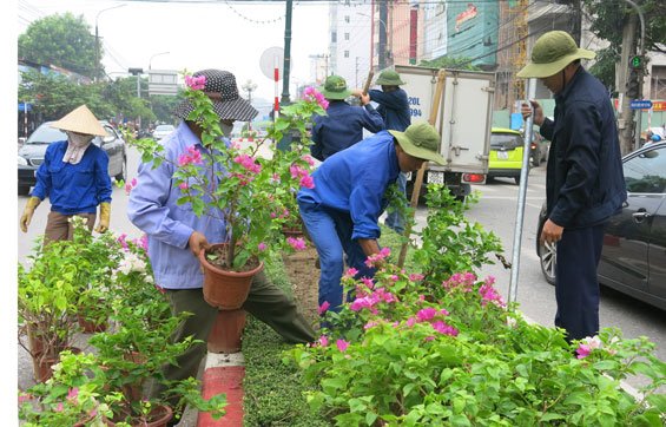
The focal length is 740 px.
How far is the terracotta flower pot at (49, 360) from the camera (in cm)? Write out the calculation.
Opposite edges: (36, 381), (77, 347)
Actual size: about 33.7 cm
Size in the image = sqrt((77 - 36)^2 + (381 - 347)^2) = 53 px
Depth = focal length * actual size / size in the image = 740 * 33.7 / 53 = 470.5 cm
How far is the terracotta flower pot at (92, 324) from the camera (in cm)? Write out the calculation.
Opposite edges: (78, 321), (106, 327)
Actual size: about 21.1 cm
Size in the image = sqrt((106 - 78)^2 + (327 - 321)^2) = 29 px
Depth = focal length * actual size / size in the image = 740 * 21.1 / 29 = 538.4 cm
